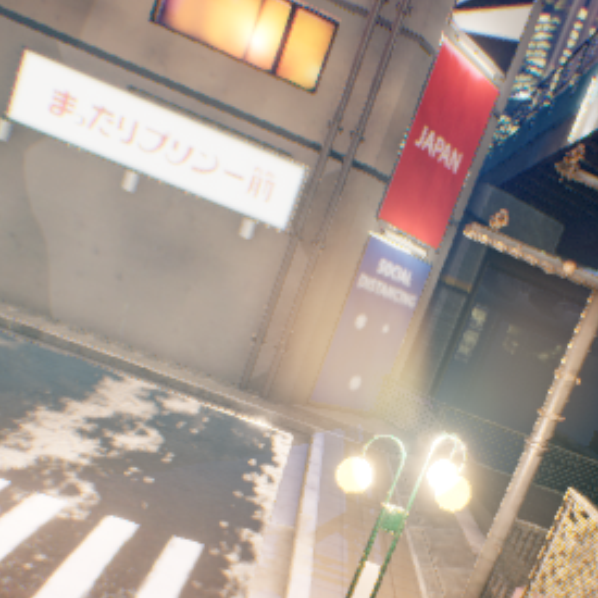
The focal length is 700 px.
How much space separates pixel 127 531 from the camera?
7.80 m

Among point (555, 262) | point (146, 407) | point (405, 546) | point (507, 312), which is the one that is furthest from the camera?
point (507, 312)

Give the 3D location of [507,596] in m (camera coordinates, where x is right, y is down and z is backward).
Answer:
(2.43, 3.48, -7.43)

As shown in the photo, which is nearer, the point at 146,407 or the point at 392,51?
the point at 146,407

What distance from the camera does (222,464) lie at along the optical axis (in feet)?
37.1

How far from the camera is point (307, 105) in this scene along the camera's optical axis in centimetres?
1680

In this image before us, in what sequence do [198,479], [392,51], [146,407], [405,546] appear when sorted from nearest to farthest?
[405,546] → [198,479] → [146,407] → [392,51]

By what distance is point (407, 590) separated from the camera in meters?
7.98

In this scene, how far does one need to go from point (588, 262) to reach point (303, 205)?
57.7 ft

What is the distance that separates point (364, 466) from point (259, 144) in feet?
41.9

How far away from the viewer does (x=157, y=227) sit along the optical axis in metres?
17.1

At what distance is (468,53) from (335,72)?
11.4ft

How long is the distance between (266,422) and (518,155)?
1819 cm

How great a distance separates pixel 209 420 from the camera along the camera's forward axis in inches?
541

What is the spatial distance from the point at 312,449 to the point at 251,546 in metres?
5.04

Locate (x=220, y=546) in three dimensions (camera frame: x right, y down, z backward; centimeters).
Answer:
(-92, 296, -813)

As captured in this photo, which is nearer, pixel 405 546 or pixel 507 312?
pixel 405 546

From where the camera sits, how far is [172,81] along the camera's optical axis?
16967 millimetres

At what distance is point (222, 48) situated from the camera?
688 inches

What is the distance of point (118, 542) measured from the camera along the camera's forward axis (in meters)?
7.48

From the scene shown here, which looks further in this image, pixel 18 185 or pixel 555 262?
pixel 18 185

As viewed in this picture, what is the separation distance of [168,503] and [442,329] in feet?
77.8

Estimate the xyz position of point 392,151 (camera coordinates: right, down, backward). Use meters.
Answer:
(2.28, -3.31, -16.97)
